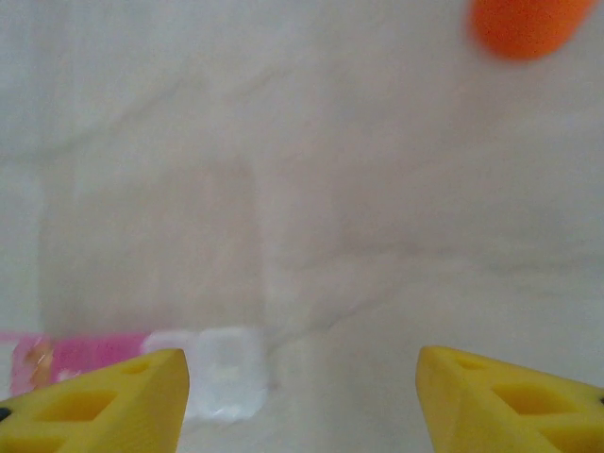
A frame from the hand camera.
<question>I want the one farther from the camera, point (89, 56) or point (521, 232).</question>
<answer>Point (89, 56).</answer>
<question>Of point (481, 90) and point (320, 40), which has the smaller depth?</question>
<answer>Point (481, 90).</answer>
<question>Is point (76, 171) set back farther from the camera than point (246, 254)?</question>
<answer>Yes.</answer>
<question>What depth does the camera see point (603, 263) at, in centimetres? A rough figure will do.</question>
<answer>16 cm.</answer>
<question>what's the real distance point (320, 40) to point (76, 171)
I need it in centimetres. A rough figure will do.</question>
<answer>18 cm.</answer>
